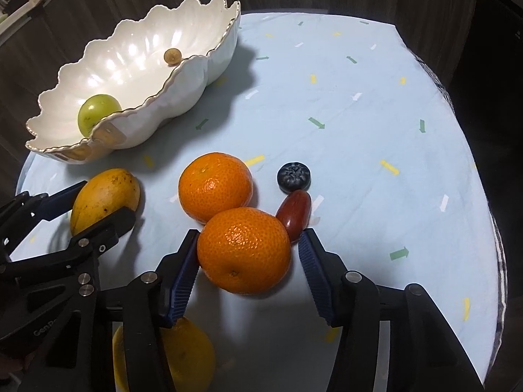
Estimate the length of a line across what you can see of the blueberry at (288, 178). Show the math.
Physical span ≈ 2.2 cm
Opposite edges: (277, 181), (310, 173)
Span in the image = √((310 − 277)² + (181 − 173)²) = 34 px
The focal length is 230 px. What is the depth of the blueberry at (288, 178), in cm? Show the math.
Distance from the camera = focal length × physical span ÷ span in the image = 230 × 2.2 ÷ 34 = 14.9 cm
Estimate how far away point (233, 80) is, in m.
0.219
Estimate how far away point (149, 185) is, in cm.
16.8
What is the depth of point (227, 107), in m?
0.198
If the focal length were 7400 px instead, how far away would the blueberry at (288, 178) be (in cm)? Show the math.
Distance from the camera = focal length × physical span ÷ span in the image = 7400 × 2.2 ÷ 34 = 478.8 cm
